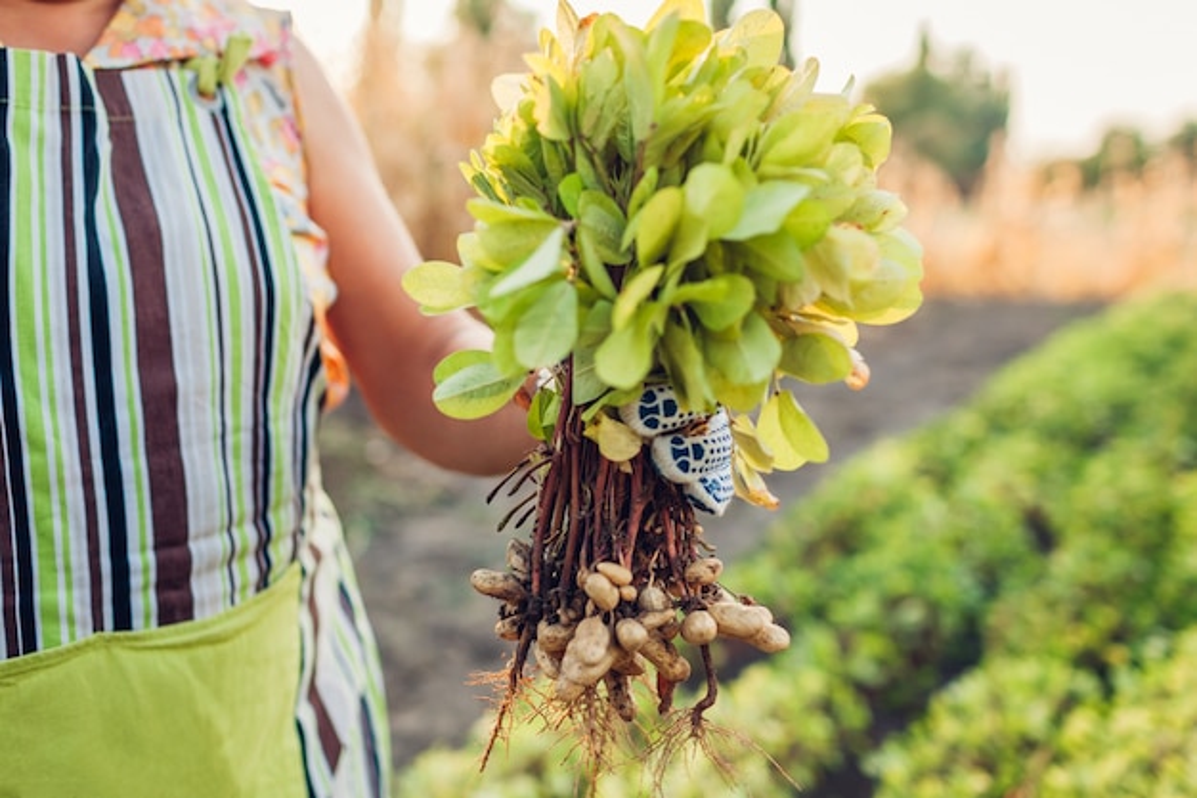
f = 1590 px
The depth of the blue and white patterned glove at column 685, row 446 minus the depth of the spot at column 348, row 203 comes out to -31.3 centimetres.
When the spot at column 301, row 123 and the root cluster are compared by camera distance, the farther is the spot at column 301, row 123.
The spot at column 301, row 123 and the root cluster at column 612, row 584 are 53.1 centimetres apart.
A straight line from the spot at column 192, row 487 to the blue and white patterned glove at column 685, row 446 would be 38.6 centimetres long.
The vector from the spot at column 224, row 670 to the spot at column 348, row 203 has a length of 38.7 centimetres.
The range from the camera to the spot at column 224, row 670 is 116.6 centimetres.
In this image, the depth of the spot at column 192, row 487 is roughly 114.8 centimetres.
